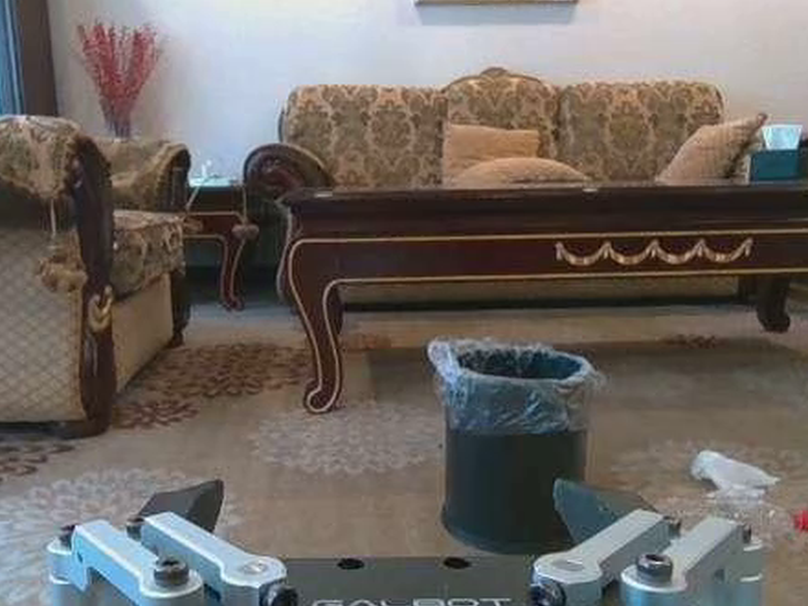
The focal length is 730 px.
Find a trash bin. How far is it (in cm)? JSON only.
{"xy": [516, 401], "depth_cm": 101.5}
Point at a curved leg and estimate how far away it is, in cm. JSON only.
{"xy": [774, 291], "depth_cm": 233.3}
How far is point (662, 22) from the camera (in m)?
3.574
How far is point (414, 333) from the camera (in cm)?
254.2
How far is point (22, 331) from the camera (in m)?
1.487
